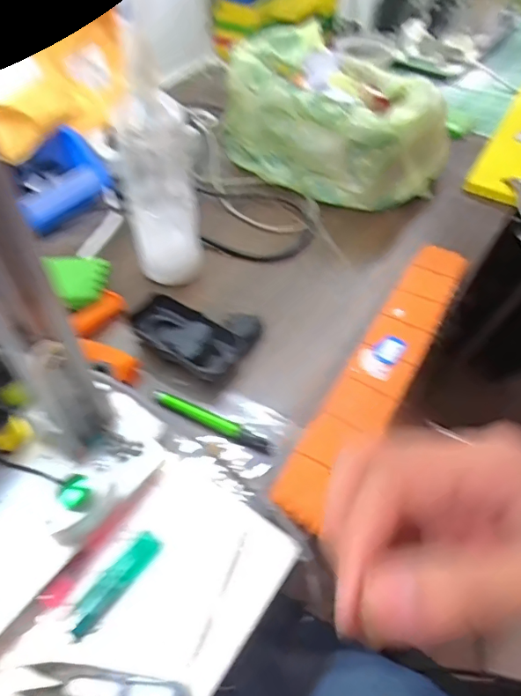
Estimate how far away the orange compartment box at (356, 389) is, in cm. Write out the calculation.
Edges: (456, 253), (289, 519)
True span across the view ≈ 29.1 cm
Span in the image = √((456 - 289)² + (519 - 253)²) = 314 px
Focal length ≈ 490 px
Depth = focal length × true span / span in the image = 490 × 29.1 / 314 = 45.4 cm
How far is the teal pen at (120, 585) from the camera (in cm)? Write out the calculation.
Edges: (154, 535), (70, 633)
True span across the view ≈ 8.7 cm
Span in the image = √((154 - 70)² + (633 - 535)²) = 129 px
Depth = focal length × true span / span in the image = 490 × 8.7 / 129 = 33.0 cm
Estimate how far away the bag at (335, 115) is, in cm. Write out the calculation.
Edges: (224, 114), (447, 114)
True span across the view ≈ 28.5 cm
Span in the image = 447 - 224 = 223 px
Depth = focal length × true span / span in the image = 490 × 28.5 / 223 = 62.6 cm
